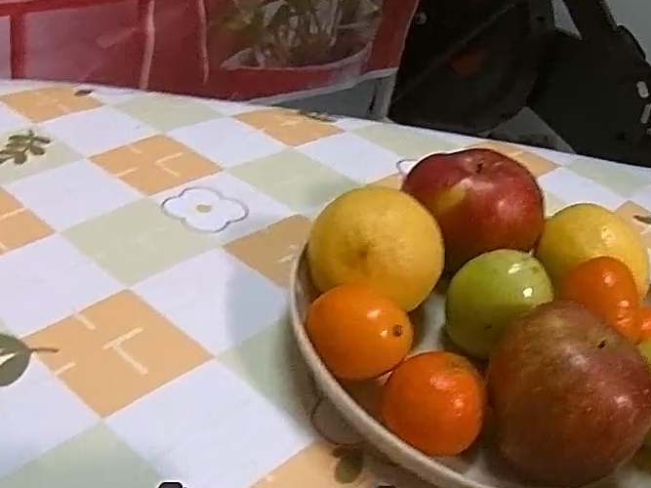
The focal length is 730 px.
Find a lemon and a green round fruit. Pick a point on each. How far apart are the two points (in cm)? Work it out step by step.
Lemon: pixel (373, 235), depth ≈ 27.8 cm
Green round fruit: pixel (492, 288), depth ≈ 28.1 cm
Gap in the image plane ≈ 5.2 cm
Depth gap = 28.1 - 27.8 = 0.3 cm
Total distance = √(gap in the image plane² + depth gap²) = √(5.2² + 0.3²) = 5.2 cm
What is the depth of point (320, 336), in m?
0.263
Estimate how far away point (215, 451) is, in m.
0.256
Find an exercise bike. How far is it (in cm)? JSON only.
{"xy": [486, 54], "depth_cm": 129.6}
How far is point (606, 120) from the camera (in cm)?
122.1
